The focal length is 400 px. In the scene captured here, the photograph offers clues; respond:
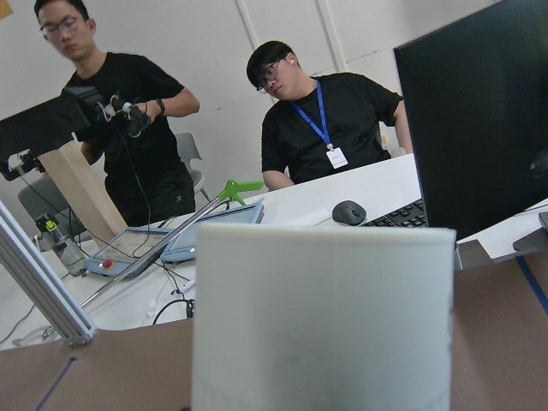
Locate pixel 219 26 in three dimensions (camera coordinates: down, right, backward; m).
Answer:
(-1.042, -0.324, -2.315)

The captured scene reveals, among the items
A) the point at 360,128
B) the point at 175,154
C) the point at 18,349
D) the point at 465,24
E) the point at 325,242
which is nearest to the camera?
the point at 325,242

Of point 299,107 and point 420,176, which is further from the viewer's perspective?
point 299,107

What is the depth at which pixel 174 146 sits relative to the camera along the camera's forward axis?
1757mm

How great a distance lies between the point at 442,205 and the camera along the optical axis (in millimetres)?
590

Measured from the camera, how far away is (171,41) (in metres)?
2.38

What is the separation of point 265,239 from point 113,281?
1.16 meters

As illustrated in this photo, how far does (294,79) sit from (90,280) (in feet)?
3.42

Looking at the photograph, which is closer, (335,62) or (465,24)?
(465,24)

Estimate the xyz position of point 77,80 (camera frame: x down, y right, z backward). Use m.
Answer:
(-0.504, -0.807, -1.615)

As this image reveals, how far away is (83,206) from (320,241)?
149.0 centimetres

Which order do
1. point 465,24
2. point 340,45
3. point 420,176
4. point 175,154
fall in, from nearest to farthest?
point 465,24
point 420,176
point 175,154
point 340,45

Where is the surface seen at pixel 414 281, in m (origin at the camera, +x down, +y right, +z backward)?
(0.020, 0.037, -0.103)

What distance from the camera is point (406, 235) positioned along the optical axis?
0.10m

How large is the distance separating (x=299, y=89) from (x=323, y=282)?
1.56 meters

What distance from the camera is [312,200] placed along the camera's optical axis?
121.0 cm

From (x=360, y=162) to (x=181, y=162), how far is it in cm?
79.7

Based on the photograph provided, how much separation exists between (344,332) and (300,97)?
1.58 meters

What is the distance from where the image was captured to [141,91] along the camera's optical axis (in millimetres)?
1639

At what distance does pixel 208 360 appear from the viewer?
0.11m

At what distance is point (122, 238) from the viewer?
1.42m

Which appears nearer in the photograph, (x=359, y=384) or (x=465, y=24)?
(x=359, y=384)

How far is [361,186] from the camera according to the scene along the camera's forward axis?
117.8cm
